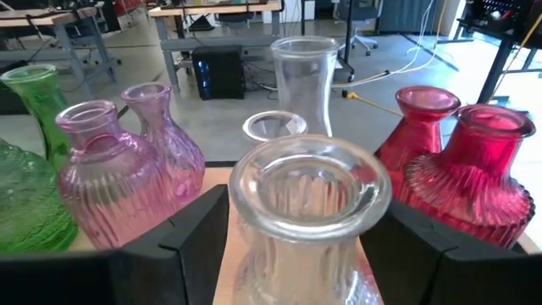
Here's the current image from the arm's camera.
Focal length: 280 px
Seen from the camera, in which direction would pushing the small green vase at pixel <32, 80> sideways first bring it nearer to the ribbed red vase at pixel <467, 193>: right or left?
right
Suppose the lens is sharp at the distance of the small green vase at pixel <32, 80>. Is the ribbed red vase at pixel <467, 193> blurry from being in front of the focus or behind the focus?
in front of the focus
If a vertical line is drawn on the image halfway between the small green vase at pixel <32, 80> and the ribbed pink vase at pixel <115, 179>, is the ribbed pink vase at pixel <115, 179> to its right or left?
right
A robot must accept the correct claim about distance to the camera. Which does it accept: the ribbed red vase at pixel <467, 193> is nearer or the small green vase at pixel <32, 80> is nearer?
the ribbed red vase is nearer
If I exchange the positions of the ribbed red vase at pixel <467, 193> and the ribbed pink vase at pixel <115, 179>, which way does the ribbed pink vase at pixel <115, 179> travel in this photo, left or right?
right
